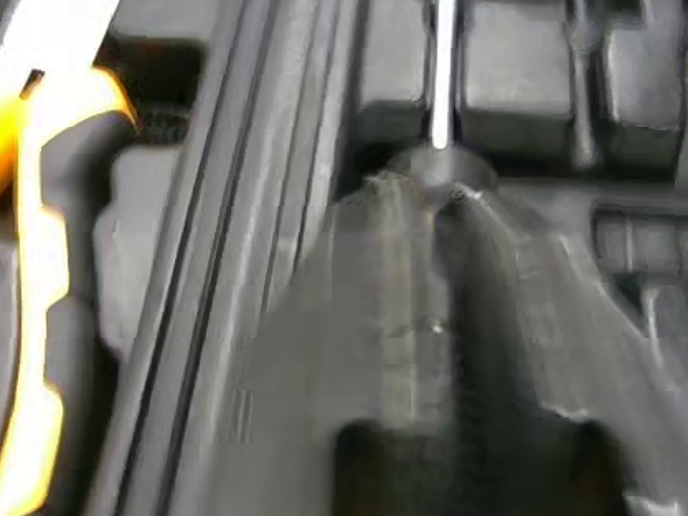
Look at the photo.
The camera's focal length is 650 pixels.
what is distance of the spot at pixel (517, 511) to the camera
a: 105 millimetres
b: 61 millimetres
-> b
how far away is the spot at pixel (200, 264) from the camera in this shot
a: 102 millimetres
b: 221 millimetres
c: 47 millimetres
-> a
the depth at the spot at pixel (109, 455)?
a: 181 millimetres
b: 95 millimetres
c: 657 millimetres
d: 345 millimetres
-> b
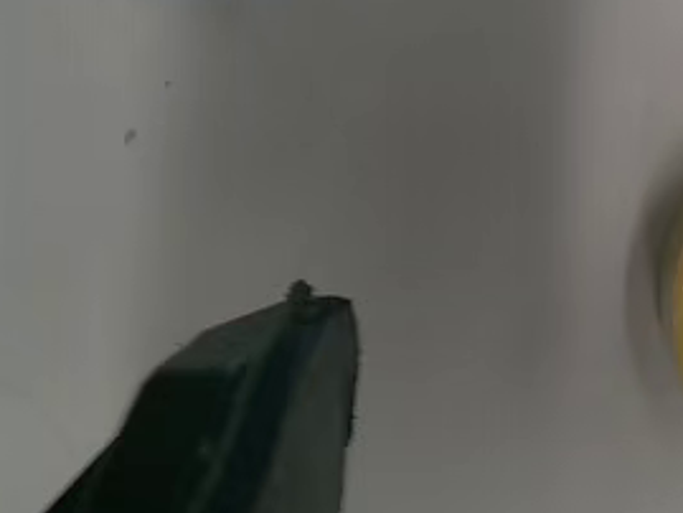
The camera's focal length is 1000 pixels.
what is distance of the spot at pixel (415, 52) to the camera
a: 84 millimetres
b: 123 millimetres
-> b
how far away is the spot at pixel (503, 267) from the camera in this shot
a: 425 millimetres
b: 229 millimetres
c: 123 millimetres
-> c
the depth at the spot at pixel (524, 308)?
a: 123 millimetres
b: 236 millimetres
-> a
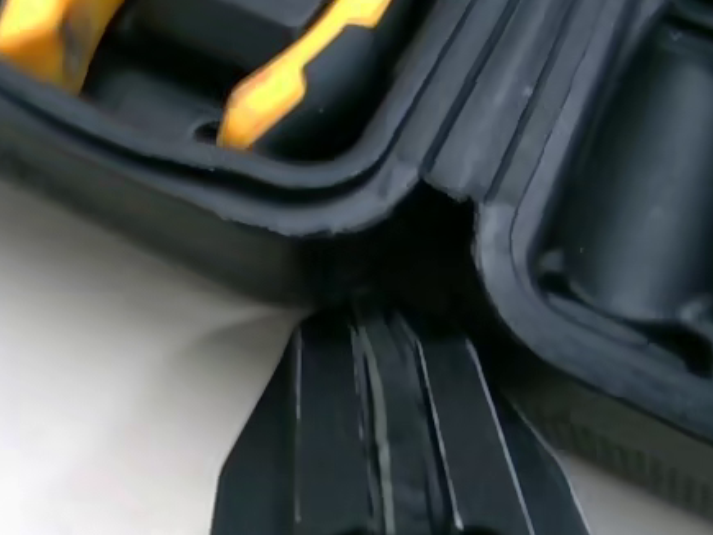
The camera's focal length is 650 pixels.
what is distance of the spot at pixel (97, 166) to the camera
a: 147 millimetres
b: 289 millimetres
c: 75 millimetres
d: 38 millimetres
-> c
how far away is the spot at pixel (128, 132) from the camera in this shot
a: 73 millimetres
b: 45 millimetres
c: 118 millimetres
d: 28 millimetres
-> a
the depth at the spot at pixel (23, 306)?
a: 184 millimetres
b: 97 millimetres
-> b
